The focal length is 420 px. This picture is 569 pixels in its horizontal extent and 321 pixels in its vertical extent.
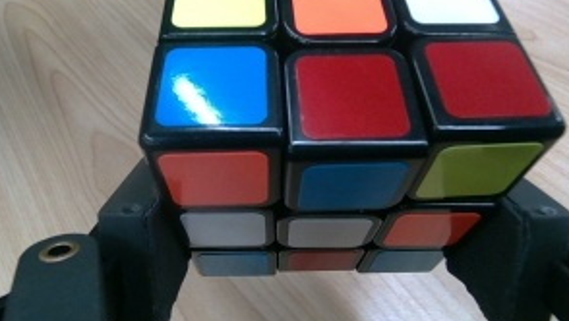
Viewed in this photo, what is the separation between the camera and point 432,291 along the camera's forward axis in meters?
0.156

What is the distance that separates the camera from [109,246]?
2.69 inches

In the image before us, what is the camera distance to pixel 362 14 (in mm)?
66

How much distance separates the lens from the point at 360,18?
0.214ft

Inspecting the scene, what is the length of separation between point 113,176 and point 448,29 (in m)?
0.165

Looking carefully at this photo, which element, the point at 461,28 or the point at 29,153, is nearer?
the point at 461,28

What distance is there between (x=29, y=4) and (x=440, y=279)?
0.296 m

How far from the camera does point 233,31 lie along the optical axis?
63mm

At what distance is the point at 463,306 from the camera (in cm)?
15.2

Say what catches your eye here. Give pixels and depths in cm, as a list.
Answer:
- cube (335, 57): 6.2 cm

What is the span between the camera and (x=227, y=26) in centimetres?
6.4

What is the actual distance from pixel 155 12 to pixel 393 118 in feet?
0.799

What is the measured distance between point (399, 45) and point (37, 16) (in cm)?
27.8

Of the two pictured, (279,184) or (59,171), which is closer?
(279,184)

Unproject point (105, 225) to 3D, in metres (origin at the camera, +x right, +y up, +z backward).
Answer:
(-0.029, -0.010, -0.068)

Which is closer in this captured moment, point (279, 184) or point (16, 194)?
point (279, 184)

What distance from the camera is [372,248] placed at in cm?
8.6

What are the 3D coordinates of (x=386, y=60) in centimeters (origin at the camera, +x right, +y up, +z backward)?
(1.5, 1.5, -6.2)
